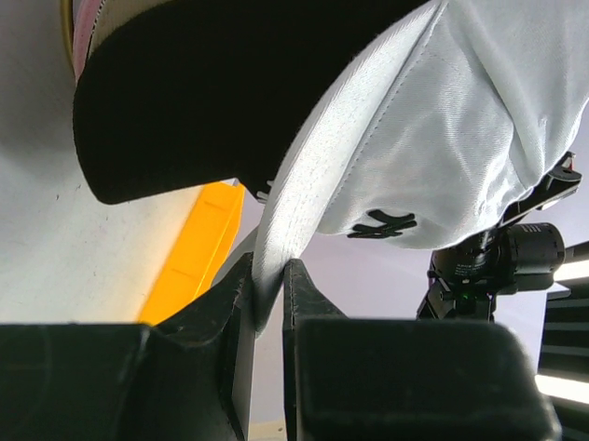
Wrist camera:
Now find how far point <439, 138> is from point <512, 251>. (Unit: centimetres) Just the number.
27.8
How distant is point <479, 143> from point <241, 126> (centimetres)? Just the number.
10.9
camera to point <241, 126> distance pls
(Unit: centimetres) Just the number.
16.2
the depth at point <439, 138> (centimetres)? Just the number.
16.6
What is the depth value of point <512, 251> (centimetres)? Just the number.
38.2
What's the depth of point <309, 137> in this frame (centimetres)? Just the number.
11.8
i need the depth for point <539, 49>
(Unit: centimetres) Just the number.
15.4
